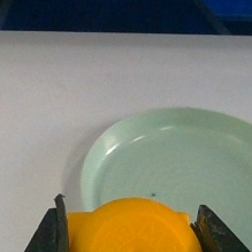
| depth of the spot at pixel (245, 177) | 39 centimetres |
| depth of the spot at pixel (249, 194) | 38 centimetres |
| depth of the spot at pixel (118, 194) | 37 centimetres |
| depth of the spot at pixel (91, 90) | 48 centimetres |
